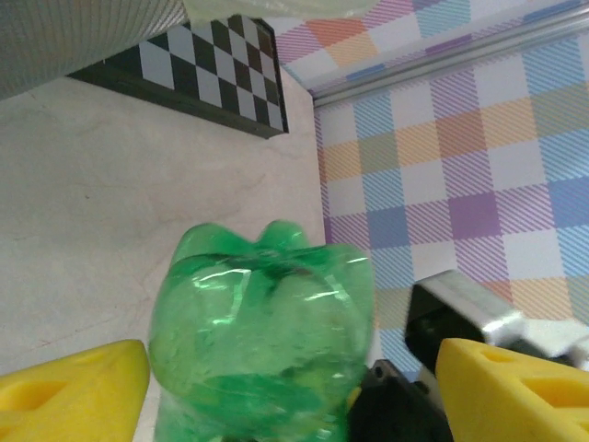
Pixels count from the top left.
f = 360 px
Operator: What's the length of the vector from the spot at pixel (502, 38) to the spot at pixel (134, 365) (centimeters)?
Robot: 86.5 cm
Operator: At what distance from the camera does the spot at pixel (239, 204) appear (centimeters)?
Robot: 51.7 cm
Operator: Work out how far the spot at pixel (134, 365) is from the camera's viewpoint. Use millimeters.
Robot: 86 mm
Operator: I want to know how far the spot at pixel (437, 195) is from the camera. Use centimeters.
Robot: 76.4 cm
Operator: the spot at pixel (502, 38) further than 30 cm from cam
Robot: yes
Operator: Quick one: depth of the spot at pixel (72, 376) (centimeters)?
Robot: 7.0 cm
